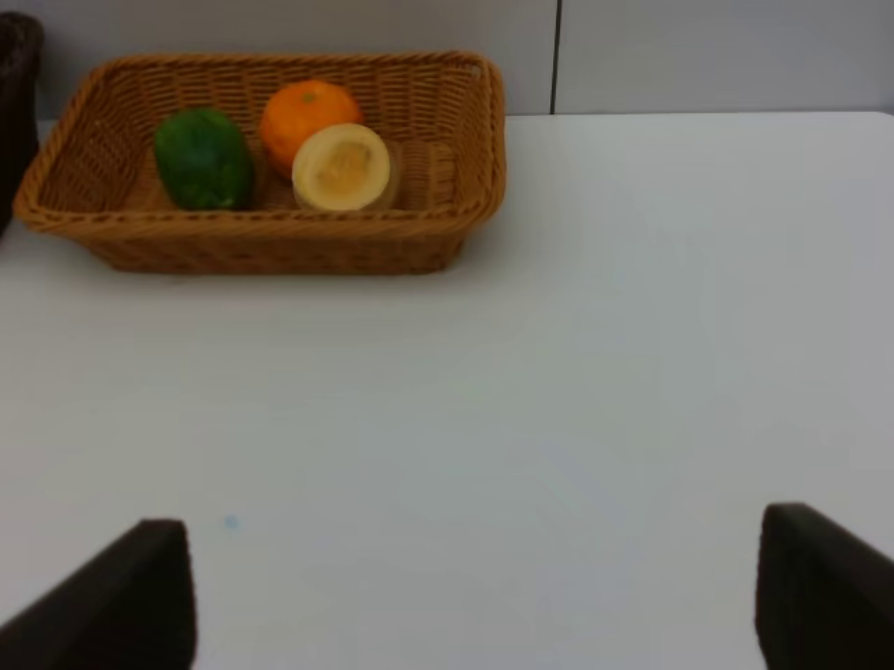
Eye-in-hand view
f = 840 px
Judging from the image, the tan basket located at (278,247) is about 28.5 cm long.
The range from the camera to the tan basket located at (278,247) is 50.1 cm.
